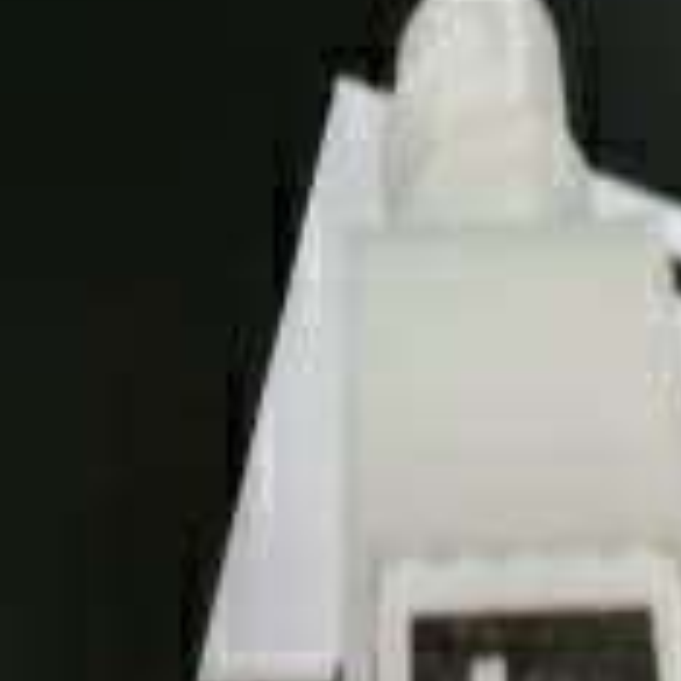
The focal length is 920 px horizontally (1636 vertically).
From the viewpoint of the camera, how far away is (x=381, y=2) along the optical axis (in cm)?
21.4

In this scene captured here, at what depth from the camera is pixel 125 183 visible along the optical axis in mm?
198

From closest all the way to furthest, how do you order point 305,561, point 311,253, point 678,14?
point 305,561
point 311,253
point 678,14

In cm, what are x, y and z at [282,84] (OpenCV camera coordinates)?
(-1.3, -3.2, 20.6)

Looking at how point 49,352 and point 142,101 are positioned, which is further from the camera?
point 142,101

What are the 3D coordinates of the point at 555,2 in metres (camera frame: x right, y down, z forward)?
(0.051, -0.046, 0.214)

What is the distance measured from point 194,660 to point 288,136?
0.068 meters

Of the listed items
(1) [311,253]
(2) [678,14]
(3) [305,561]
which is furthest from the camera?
(2) [678,14]

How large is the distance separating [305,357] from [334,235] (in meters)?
0.018

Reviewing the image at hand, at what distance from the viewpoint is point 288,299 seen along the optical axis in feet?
0.612

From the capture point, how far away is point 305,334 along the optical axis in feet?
0.602

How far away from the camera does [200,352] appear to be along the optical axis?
18.4 cm

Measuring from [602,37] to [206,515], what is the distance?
11.0cm

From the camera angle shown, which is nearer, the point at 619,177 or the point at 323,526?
the point at 323,526

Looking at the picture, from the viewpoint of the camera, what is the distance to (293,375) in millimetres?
181

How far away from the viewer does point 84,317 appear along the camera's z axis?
18.7cm

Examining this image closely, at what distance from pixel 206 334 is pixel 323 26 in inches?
2.09

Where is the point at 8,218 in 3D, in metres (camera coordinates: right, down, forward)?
(-0.066, -0.014, 0.195)

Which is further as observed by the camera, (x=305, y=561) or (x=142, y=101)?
(x=142, y=101)

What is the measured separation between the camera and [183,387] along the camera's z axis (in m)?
0.181

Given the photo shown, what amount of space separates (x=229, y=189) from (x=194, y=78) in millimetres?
20

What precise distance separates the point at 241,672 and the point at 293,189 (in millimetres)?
61

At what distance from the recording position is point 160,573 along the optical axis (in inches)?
6.64
